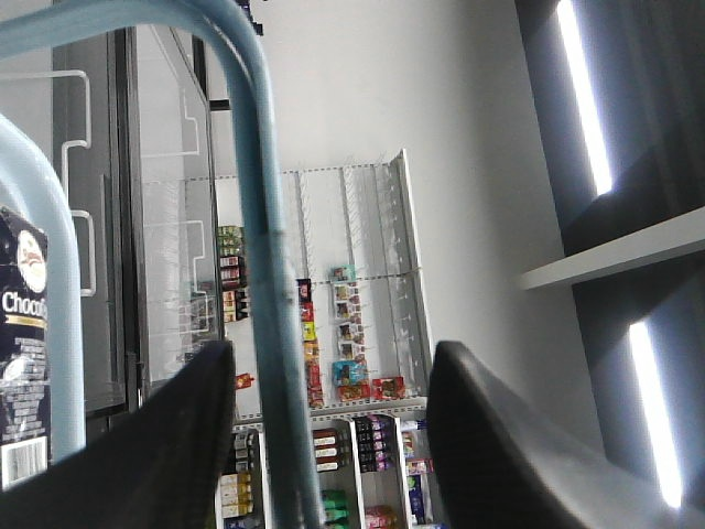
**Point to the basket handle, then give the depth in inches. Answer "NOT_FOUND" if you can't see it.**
x=260, y=219, 4.2 inches

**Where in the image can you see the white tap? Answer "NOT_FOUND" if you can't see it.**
NOT_FOUND

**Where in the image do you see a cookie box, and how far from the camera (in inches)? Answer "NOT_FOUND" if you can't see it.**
x=21, y=331, 7.3 inches

